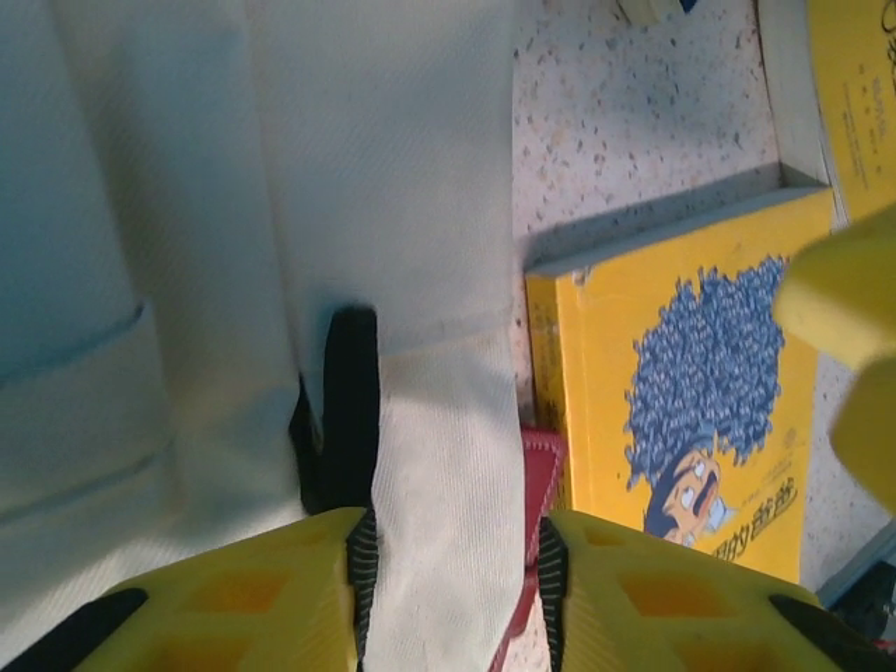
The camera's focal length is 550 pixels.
To get the book at (674,385) centred in the shot as soon as possible, should the camera turn right or left? right
For a narrow frame that holds only half the photo, right or left, which half should go in so the book at (674,385) is included? right
